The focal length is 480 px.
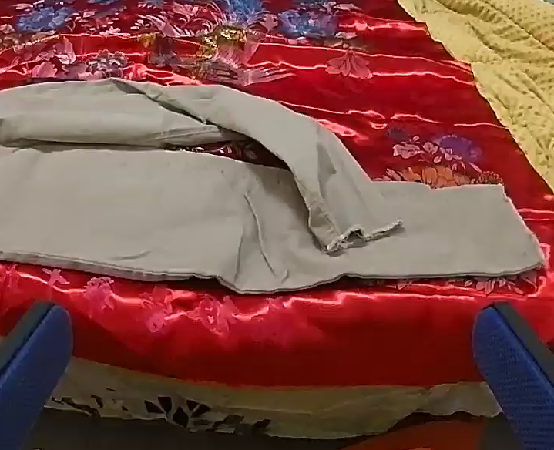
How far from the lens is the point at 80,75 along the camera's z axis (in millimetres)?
759

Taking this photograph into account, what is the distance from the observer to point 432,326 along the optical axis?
0.46 meters

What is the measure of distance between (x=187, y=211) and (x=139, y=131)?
171 mm

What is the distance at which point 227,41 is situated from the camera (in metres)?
0.90

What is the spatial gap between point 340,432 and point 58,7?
1.20m

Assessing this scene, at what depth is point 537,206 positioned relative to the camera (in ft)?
1.89

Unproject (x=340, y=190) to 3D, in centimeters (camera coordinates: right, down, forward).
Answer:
(7.6, -4.0, 56.6)

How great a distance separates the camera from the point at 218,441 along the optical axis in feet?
2.68

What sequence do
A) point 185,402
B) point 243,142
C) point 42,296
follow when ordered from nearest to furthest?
point 42,296 < point 185,402 < point 243,142

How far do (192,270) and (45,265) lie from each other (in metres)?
0.15

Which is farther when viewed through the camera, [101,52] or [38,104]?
[101,52]

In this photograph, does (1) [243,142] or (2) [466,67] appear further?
(2) [466,67]

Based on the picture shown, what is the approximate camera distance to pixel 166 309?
44.3cm

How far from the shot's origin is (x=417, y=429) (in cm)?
54.7

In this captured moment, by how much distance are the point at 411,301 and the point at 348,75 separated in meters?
0.53

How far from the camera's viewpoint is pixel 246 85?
2.644 feet

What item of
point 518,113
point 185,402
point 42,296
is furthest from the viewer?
point 518,113

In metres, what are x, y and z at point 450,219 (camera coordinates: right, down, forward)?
(0.211, -0.004, 0.557)

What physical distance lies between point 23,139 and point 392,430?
64.9 centimetres

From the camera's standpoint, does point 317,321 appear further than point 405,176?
No

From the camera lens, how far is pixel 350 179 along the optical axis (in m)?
0.59

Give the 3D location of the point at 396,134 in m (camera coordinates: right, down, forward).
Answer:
(0.184, -0.137, 0.710)

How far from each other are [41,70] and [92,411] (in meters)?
0.59
